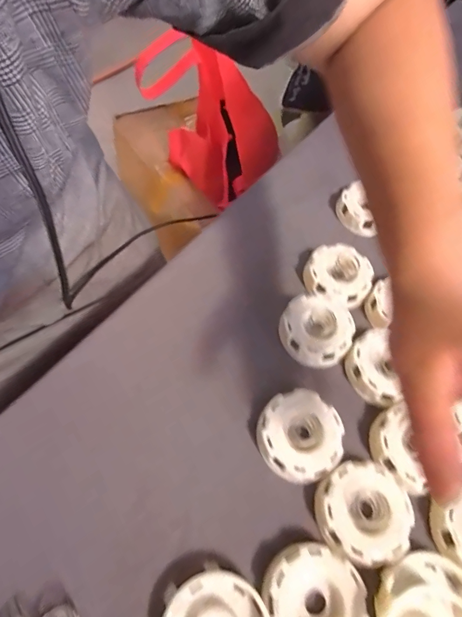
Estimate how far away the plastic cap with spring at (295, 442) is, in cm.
31.1
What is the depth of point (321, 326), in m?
0.351
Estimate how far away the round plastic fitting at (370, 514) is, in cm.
28.7
